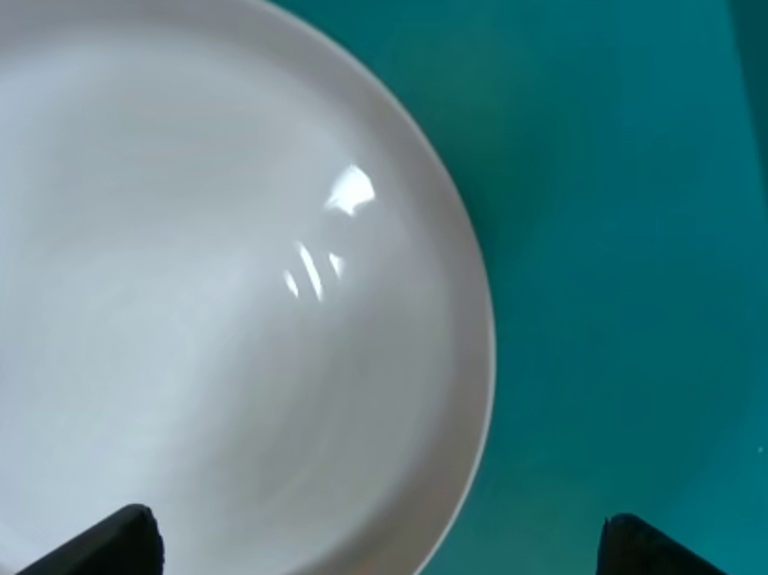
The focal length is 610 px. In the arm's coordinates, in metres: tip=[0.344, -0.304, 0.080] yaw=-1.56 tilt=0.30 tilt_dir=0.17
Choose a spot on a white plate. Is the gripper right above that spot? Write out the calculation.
White plate: at (137, 291)
Where the gripper would land: (392, 402)
Gap right in the picture ≈ -0.070 m
Gap up in the picture ≈ 0.031 m
Picture right, in the arm's axes = (cos(yaw), sin(yaw)) = (cos(-1.56), sin(-1.56)) = (0.011, -1.000)
Picture up, in the arm's axes = (-sin(yaw), cos(yaw)) = (1.000, 0.011)
Move = gap right * picture right + gap up * picture up = -0.070 * (0.011, -1.000) + 0.031 * (1.000, 0.011) = (0.030, 0.070) m
Target = tip + move = (0.344, -0.304) + (0.030, 0.070) = (0.374, -0.234) m
Distance to move = sqrt(0.030^2 + 0.070^2) = 0.076 m
Lined up (within 0.02 m)? 0.076 >= 0.02, so no
